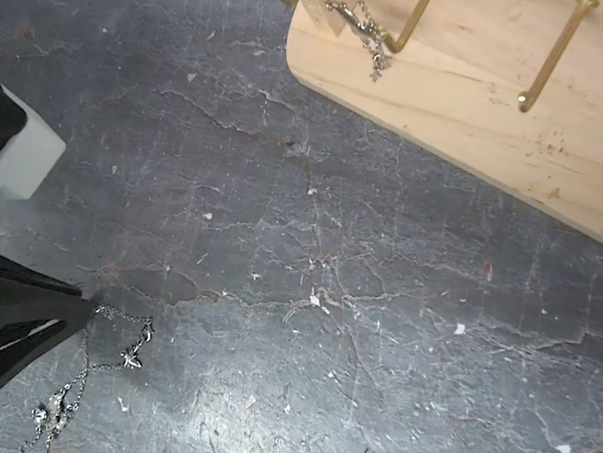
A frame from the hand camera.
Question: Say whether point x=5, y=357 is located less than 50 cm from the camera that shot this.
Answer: yep

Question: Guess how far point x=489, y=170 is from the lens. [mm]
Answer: Approximately 215 mm.

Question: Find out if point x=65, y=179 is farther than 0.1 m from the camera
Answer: yep

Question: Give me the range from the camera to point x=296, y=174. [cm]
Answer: The camera is 25.3 cm from point x=296, y=174.

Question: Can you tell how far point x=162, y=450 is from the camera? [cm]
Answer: About 25.6 cm from the camera.

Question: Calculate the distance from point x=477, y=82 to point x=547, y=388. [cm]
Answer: Straight line: 12.0 cm.

